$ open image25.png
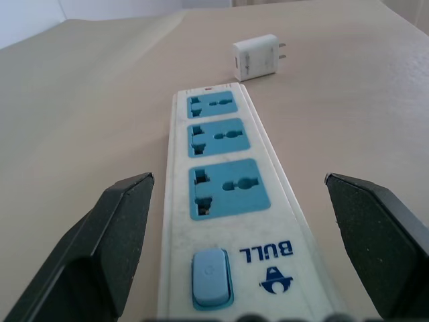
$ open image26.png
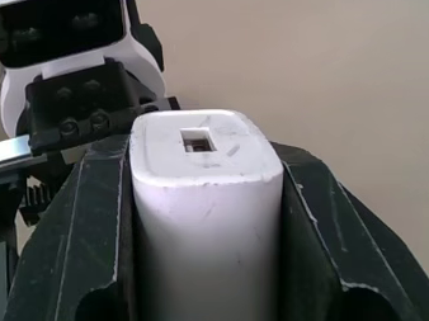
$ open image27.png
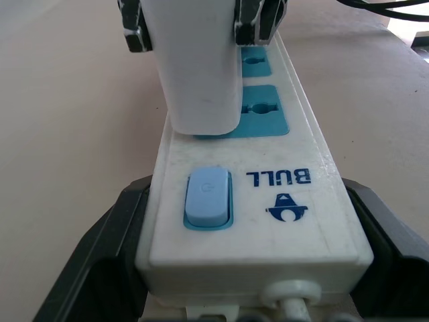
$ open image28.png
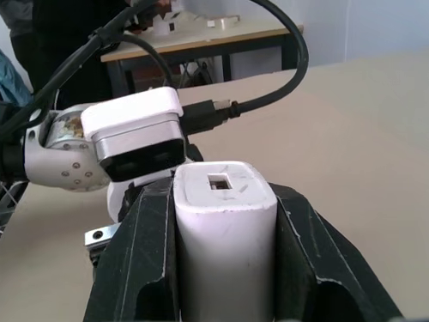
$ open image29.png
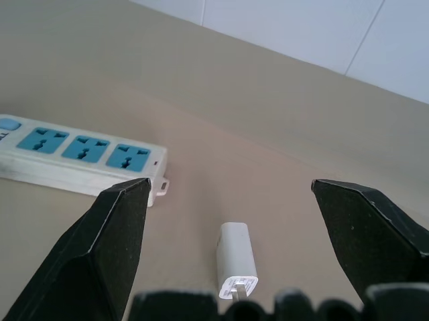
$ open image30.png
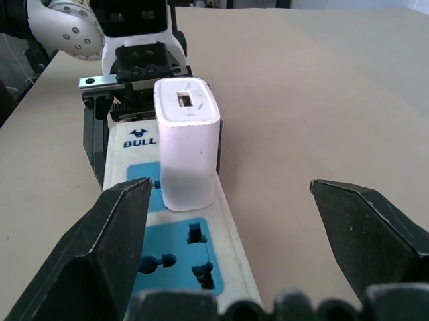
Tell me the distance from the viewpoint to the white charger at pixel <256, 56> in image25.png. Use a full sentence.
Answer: The camera is separated from the white charger at pixel <256, 56> in image25.png by 258 mm.
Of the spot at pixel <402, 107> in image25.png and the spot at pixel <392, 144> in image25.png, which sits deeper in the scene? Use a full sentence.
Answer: Of the spot at pixel <402, 107> in image25.png and the spot at pixel <392, 144> in image25.png, the more remote from the camera is the spot at pixel <402, 107> in image25.png.
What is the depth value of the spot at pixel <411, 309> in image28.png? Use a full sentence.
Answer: The depth of the spot at pixel <411, 309> in image28.png is 216 mm.
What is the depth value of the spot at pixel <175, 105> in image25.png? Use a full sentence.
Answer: The z-distance from the camera to the spot at pixel <175, 105> in image25.png is 186 mm.
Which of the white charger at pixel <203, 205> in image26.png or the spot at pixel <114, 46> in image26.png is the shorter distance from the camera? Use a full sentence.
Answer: In the comparison between the white charger at pixel <203, 205> in image26.png and the spot at pixel <114, 46> in image26.png, the closer to the camera is the white charger at pixel <203, 205> in image26.png.
